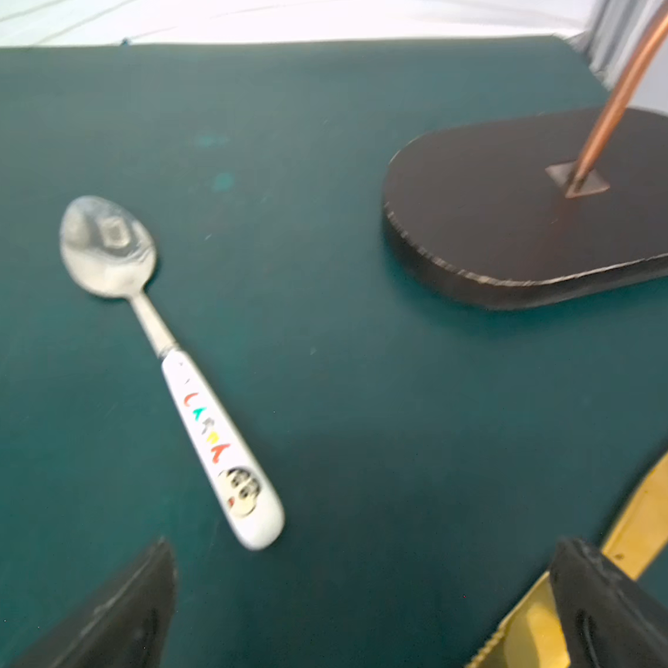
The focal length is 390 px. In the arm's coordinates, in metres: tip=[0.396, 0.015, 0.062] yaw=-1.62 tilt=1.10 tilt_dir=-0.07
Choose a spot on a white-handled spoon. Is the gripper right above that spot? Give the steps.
White-handled spoon: pixel (107, 243)
Spot straight below the gripper: (343, 599)
Offset right in the image ≈ -0.130 m
Offset up in the image ≈ 0.150 m
Image right, in the arm's axes = (cos(yaw), sin(yaw)) = (cos(-1.62), sin(-1.62)) = (-0.049, -0.999)
Image up, in the arm's axes = (-sin(yaw), cos(yaw)) = (0.999, -0.049)
Move = offset right * image right + offset up * image up = -0.130 * (-0.049, -0.999) + 0.150 * (0.999, -0.049) = (0.156, 0.123) m
Goal = tip + move = (0.396, 0.015) + (0.156, 0.123) = (0.552, 0.138) m
Length of the move = sqrt(0.156^2 + 0.123^2) = 0.199 m
Lined up (within 0.02 m)? 0.199 >= 0.02, so no
